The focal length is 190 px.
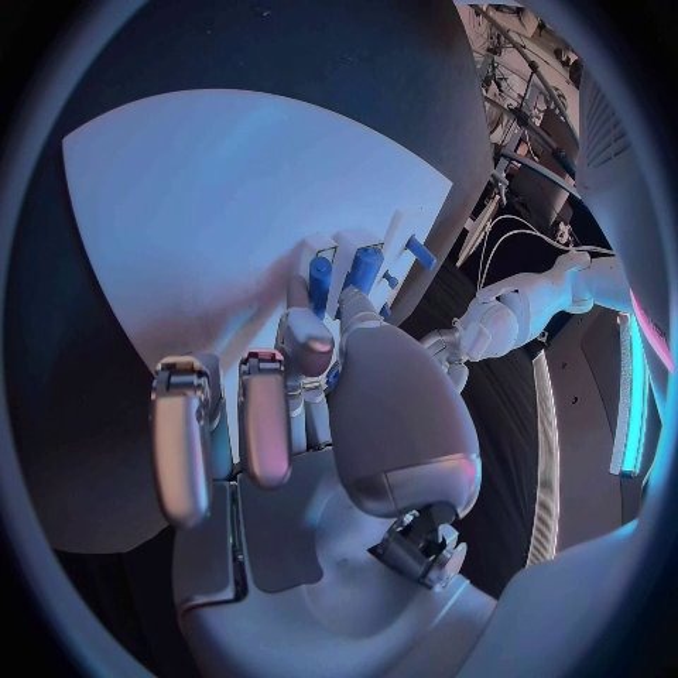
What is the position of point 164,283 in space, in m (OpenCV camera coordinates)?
(-0.076, -0.020, 0.065)

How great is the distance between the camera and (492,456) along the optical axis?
3.013ft

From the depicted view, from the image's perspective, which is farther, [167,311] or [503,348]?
[503,348]

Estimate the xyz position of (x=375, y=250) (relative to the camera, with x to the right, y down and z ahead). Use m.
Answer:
(0.033, -0.056, 0.144)

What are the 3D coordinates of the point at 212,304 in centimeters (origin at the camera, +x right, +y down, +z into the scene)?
(-6.7, -1.5, 9.3)

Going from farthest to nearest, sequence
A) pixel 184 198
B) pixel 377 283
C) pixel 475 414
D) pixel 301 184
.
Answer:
pixel 475 414 > pixel 377 283 > pixel 301 184 > pixel 184 198

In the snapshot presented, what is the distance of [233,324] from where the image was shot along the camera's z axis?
114mm

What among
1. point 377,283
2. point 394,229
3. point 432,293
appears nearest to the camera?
point 394,229

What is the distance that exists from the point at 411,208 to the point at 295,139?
166mm

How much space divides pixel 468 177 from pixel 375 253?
0.339m

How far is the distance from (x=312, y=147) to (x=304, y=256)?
56mm

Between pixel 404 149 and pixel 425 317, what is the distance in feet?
4.428

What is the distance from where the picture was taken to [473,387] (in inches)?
45.12

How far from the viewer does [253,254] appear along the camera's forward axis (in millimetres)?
95

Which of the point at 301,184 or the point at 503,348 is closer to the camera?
the point at 301,184

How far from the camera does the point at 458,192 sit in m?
0.285

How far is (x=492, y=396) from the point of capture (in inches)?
46.58

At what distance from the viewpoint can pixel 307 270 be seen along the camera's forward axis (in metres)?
0.124

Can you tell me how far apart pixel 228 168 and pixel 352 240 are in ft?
0.303

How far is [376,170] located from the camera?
0.117 meters

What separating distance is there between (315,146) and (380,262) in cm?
8.4

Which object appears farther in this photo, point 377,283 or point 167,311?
point 377,283

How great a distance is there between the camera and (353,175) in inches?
4.26
